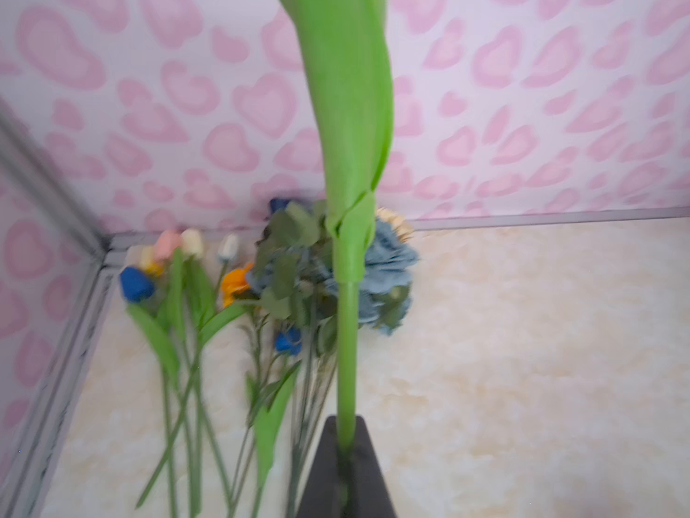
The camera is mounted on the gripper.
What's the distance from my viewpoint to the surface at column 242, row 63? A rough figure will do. roughly 0.33 m
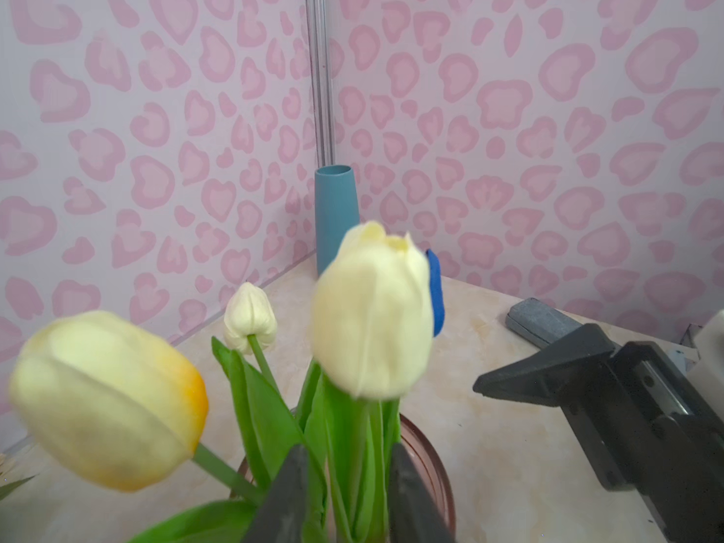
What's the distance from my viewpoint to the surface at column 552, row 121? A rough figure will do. roughly 0.57 m
